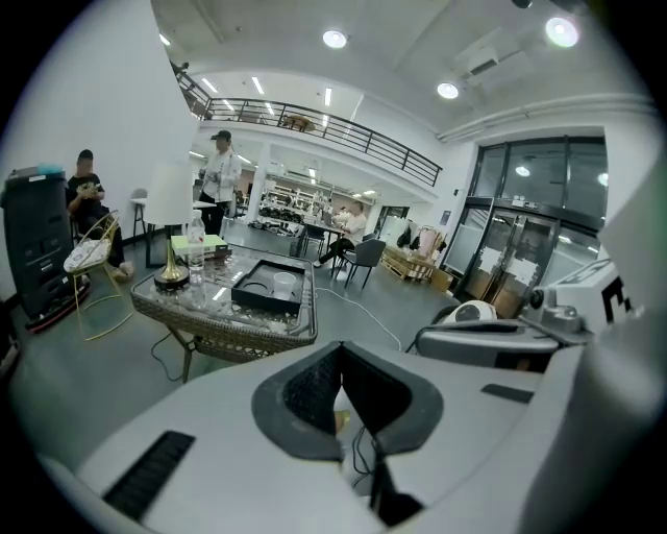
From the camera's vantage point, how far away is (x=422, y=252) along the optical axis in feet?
12.966

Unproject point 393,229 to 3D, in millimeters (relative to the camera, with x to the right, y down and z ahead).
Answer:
(2087, -1311, 5411)

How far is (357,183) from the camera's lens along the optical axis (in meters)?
4.893

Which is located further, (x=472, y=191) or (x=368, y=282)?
(x=472, y=191)

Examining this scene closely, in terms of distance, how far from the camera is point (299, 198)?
4.385 metres

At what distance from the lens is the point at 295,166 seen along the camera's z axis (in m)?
4.308

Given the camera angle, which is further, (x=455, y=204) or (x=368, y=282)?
(x=455, y=204)

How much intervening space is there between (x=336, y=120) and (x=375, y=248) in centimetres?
399.8

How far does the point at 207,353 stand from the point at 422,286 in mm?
4035

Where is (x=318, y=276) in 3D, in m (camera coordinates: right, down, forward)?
(-0.257, 0.160, 2.345)

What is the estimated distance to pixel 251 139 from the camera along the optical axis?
3114 millimetres

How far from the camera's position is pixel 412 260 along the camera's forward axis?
3.405 metres

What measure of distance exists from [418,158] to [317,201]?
10.951 feet

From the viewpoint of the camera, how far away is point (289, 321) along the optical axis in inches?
17.60

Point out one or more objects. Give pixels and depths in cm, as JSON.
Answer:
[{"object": "cup", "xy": [285, 281], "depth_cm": 49.3}]

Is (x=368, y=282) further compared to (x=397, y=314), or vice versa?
(x=368, y=282)

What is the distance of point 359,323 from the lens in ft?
5.325

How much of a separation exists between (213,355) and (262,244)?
279.8 centimetres
